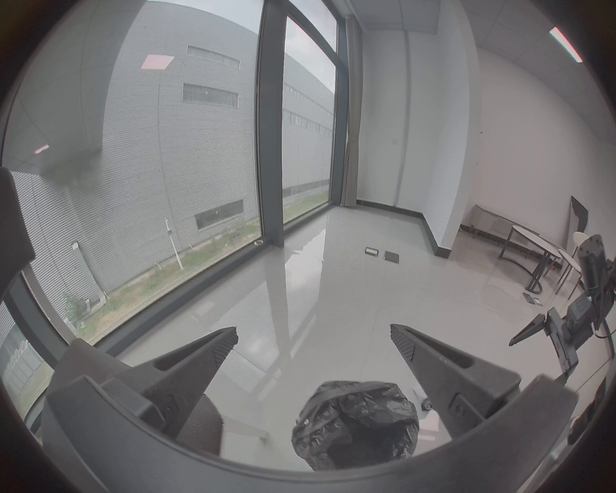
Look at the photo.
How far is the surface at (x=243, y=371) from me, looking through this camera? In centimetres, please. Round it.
51 centimetres.

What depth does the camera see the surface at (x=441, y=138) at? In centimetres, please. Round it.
156 centimetres.

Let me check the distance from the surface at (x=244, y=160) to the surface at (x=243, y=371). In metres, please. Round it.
1.15 metres.

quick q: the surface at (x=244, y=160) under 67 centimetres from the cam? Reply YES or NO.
NO.

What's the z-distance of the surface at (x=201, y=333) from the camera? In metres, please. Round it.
0.62 metres.

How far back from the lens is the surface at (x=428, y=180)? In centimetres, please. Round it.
204 centimetres.

